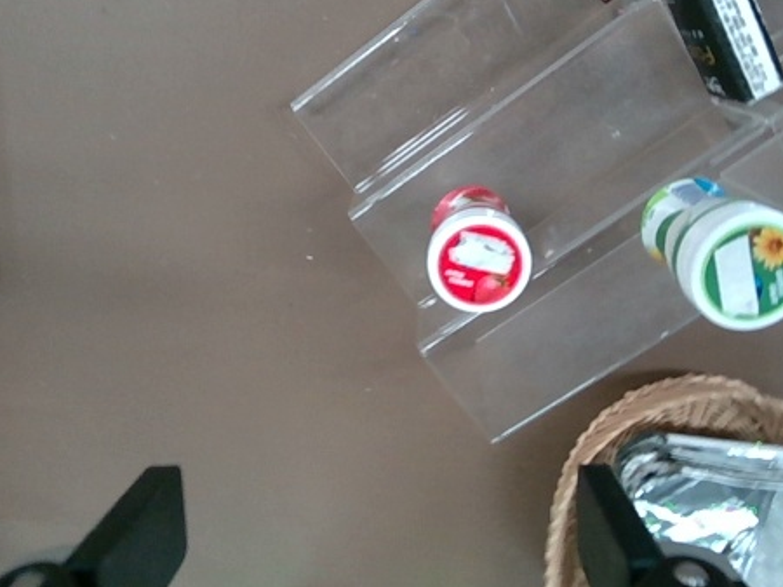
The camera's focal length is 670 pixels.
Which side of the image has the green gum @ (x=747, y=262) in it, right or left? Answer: right
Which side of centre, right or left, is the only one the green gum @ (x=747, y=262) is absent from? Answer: left
